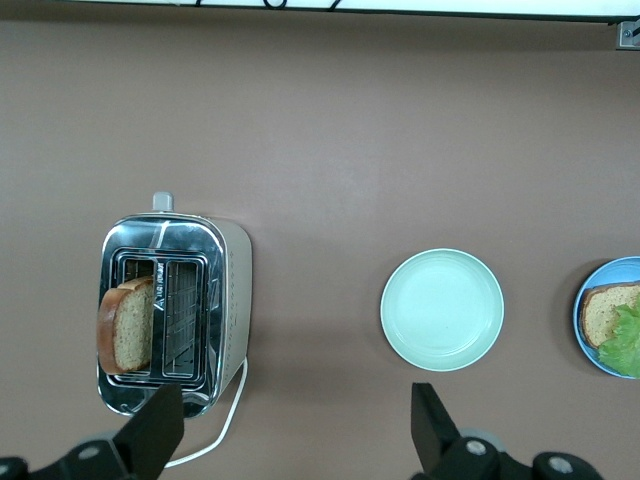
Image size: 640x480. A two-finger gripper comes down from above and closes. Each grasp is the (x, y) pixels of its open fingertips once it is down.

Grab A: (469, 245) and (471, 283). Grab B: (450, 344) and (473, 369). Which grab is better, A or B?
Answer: B

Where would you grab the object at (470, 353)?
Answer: [[439, 348], [439, 374]]

